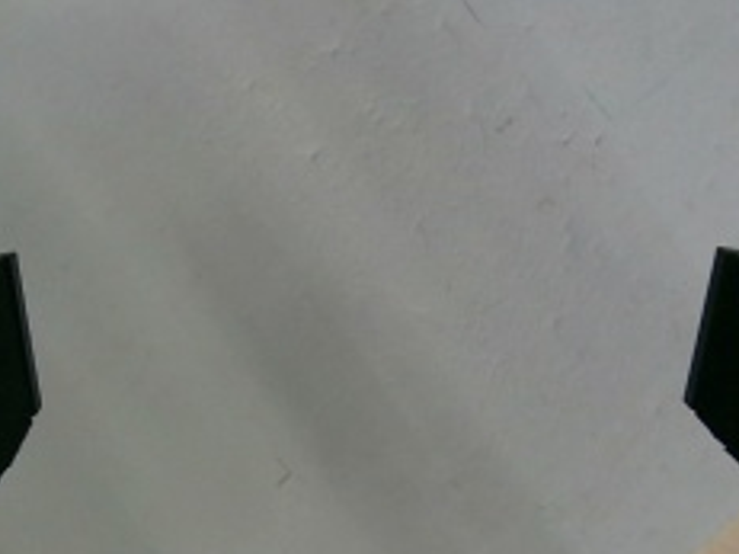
Q: Tell me the distance from the camera to pixel (135, 120).
A) 20.4 cm
B) 35.0 cm
A: A)
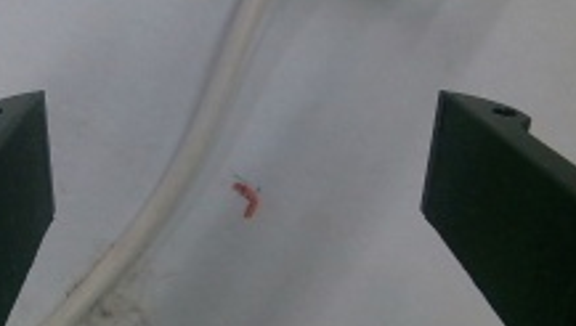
Q: Tell me the distance from the camera to pixel (41, 152).
A) 3.7 cm
B) 6.3 cm
C) 18.7 cm
D) 10.9 cm
A: D)
